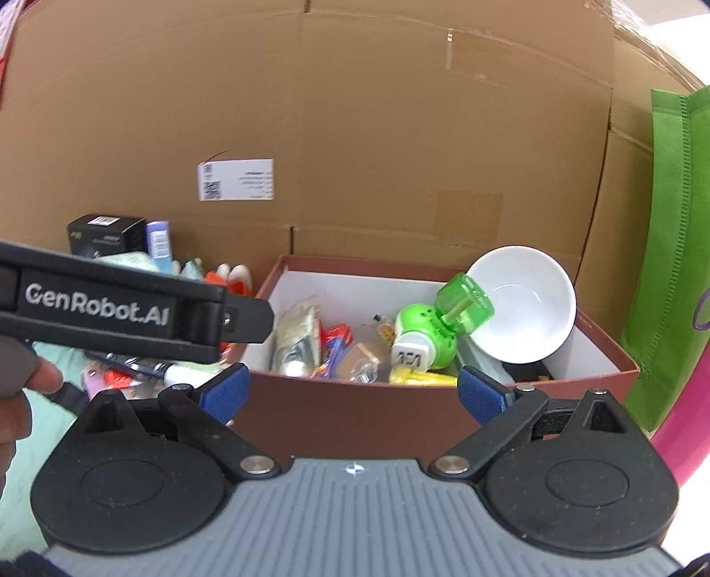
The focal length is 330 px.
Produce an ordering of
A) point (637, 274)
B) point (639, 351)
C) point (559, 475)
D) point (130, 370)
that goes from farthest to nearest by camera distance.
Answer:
1. point (637, 274)
2. point (639, 351)
3. point (130, 370)
4. point (559, 475)

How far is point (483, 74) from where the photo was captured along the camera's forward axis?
0.221 metres

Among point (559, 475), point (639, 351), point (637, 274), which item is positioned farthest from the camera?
point (637, 274)

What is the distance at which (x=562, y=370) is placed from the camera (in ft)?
0.784

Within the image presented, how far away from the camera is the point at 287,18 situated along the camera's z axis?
0.655 ft

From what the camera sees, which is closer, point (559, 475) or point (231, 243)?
point (559, 475)

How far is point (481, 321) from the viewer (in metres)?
0.249

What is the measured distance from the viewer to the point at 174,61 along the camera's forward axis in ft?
0.693

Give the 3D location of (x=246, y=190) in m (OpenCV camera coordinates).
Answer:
(-0.098, -0.089, 0.268)

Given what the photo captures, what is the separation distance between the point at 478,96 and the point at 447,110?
0.032 metres

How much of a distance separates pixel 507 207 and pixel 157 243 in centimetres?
33.6

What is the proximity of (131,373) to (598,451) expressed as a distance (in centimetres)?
26.9

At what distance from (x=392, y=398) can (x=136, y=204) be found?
0.301 m

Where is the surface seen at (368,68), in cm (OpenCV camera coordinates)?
(0.8, -18.1, 22.3)

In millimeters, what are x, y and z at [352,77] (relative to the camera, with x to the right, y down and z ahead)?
(-4, -174, 226)

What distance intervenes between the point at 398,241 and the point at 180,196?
20.9cm

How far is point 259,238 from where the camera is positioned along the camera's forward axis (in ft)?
0.943

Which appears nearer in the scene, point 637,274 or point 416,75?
point 416,75

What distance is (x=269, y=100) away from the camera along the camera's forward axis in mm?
234

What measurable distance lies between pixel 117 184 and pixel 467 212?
1.148 feet

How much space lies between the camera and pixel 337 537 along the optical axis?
39 millimetres

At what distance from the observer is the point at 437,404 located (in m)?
0.155

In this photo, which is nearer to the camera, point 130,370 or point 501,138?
point 130,370
